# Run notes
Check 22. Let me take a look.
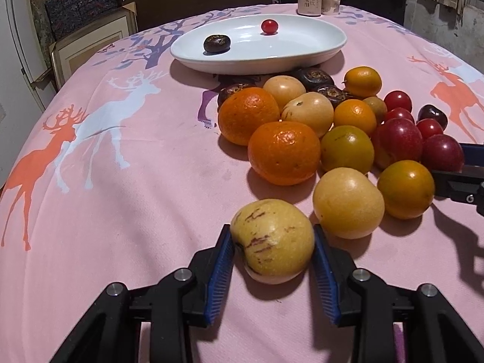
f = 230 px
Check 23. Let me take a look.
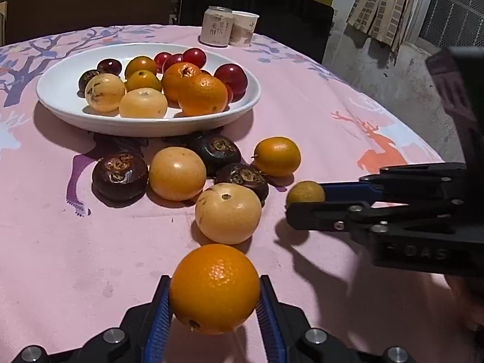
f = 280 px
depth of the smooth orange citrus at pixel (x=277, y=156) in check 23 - 22.3 cm
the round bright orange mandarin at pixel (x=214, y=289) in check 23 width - 3.4 cm
